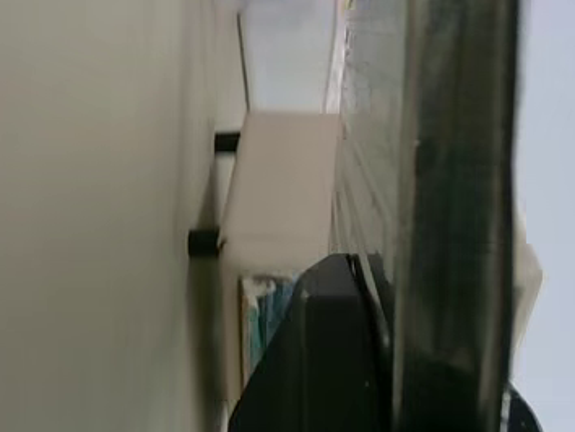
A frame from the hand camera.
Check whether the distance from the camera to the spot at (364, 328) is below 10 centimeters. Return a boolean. True
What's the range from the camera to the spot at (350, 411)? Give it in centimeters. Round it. 6
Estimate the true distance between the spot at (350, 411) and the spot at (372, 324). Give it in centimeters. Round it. 1
